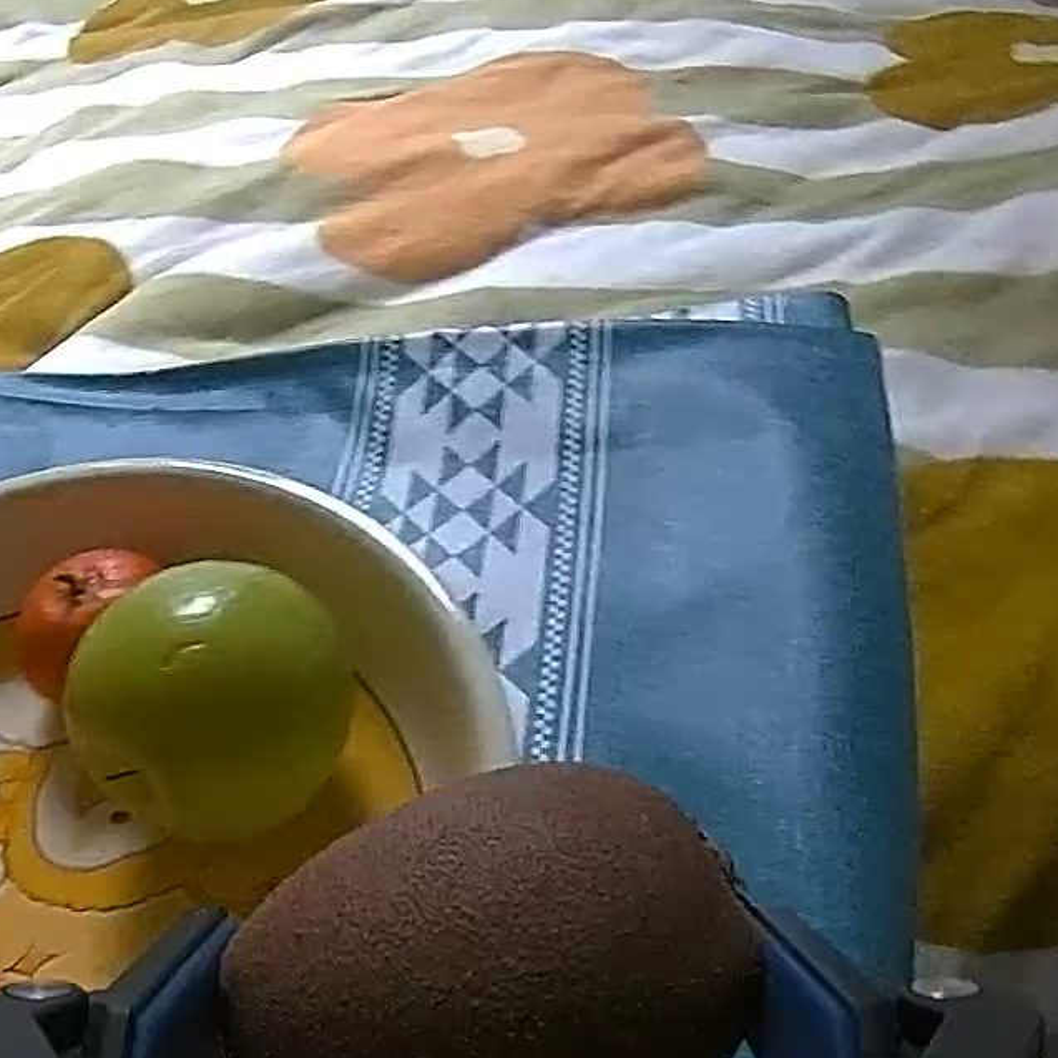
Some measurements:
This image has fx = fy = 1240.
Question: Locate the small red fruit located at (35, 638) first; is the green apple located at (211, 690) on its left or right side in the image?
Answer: right

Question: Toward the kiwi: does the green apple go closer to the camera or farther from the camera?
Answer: closer

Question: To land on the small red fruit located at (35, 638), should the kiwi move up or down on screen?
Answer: up

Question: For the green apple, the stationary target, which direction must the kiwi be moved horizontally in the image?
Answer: left

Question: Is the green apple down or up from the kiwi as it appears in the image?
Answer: up

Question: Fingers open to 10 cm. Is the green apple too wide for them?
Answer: nope

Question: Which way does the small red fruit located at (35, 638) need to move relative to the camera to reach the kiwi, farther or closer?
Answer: closer

